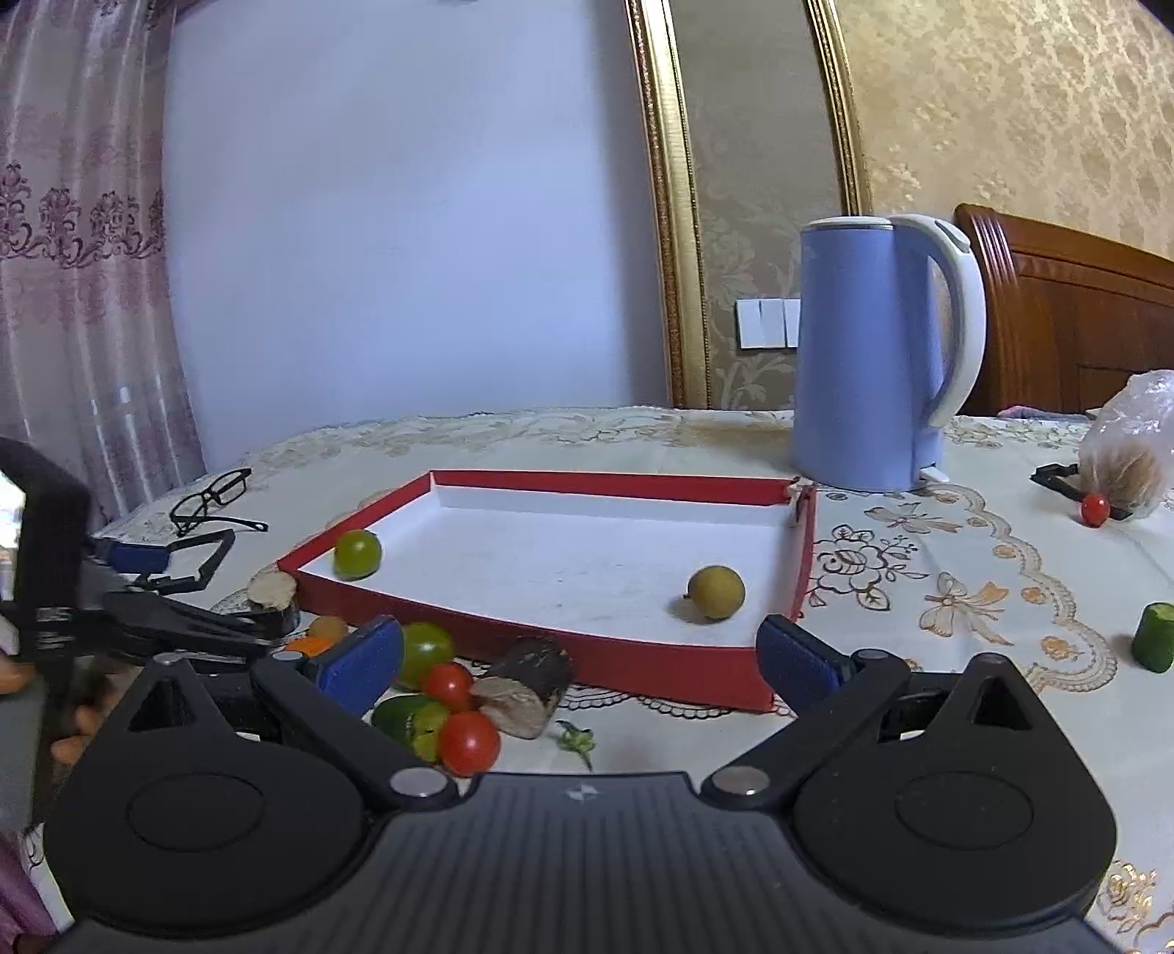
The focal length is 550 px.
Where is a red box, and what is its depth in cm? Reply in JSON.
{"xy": [639, 661], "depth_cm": 22.3}
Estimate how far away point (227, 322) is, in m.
1.110
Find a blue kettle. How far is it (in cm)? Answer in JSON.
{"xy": [870, 353], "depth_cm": 38.9}
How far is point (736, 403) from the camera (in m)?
0.981
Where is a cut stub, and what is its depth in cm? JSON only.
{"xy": [525, 694], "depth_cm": 21.1}
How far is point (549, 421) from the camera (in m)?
0.745
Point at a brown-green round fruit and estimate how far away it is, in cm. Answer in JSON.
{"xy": [716, 593], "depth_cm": 27.7}
